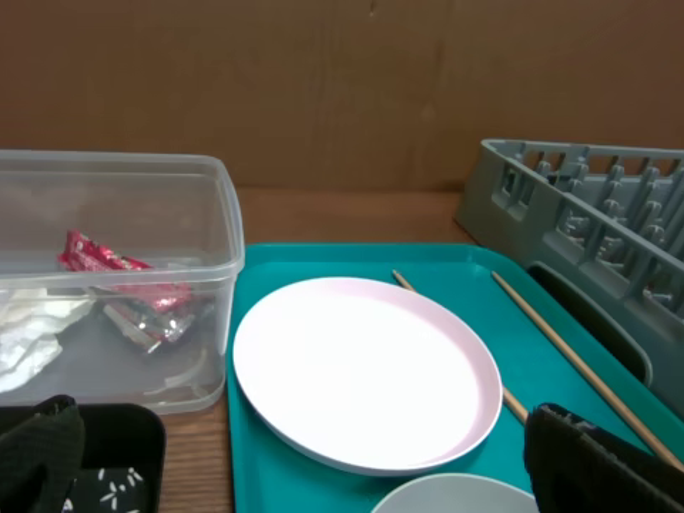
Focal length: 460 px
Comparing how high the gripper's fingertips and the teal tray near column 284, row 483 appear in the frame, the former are higher.
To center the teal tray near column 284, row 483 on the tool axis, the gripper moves 1.2 centimeters left and 15.4 centimeters down.
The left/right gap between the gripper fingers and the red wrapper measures 17.1 centimeters left.
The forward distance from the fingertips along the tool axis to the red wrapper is 25.2 centimeters.
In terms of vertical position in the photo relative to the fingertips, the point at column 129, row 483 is further down.
